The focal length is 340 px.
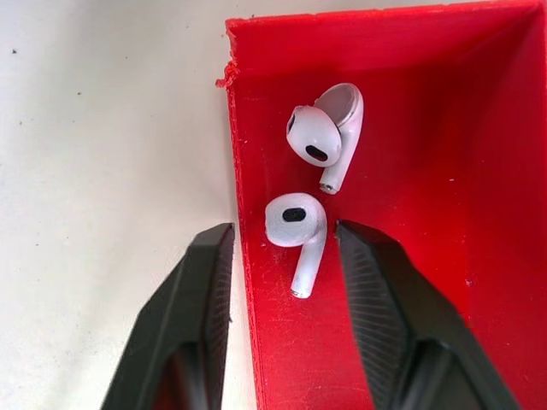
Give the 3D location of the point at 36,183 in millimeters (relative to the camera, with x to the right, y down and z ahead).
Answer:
(-77, -7, 111)

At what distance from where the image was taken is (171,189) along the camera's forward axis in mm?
111

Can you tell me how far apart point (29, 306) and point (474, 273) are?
14.8 cm

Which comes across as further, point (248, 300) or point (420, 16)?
point (248, 300)

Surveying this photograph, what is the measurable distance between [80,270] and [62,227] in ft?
0.05

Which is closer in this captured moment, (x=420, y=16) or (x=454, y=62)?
(x=420, y=16)

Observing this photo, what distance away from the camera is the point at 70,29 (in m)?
0.11

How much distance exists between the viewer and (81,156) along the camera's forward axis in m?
0.11

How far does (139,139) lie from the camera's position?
4.32 inches

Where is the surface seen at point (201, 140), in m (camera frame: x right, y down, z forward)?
(-0.021, -0.020, 0.108)

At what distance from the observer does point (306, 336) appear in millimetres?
109

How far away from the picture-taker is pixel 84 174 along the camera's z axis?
0.11 m

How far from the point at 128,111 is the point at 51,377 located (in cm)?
9.6

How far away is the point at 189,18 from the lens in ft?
0.35

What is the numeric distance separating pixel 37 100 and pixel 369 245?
4.42 inches

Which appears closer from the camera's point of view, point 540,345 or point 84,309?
point 540,345

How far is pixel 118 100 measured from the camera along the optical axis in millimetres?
109
